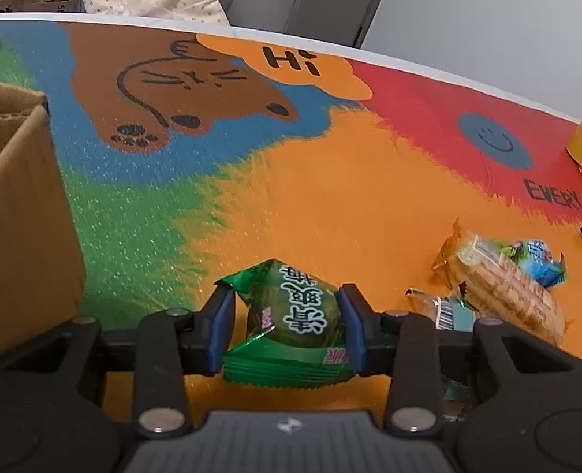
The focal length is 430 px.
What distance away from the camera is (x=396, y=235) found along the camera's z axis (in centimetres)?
25.6

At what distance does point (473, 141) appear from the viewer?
37.8cm

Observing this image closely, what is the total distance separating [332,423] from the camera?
0.207 feet

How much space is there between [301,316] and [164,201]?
118 mm

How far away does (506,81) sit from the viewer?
1061 mm

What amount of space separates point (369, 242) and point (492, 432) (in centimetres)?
19.2

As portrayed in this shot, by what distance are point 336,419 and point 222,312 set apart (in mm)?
66

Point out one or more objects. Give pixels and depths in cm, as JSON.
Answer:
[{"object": "cardboard box", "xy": [3, 223], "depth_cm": 8.1}, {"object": "green snack packet", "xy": [292, 322], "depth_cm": 13.2}]

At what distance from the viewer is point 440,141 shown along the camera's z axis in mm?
354

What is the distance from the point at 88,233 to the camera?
0.191 meters

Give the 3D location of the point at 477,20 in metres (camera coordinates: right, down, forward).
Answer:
(0.602, -0.675, 1.156)

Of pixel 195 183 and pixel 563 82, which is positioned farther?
pixel 563 82

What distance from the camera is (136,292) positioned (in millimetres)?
181

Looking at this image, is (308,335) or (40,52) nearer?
(308,335)

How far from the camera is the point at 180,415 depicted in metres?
0.065

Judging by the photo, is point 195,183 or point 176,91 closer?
point 195,183

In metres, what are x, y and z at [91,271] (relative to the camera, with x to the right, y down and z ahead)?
(-0.090, 0.017, 0.180)

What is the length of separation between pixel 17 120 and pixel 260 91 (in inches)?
9.69
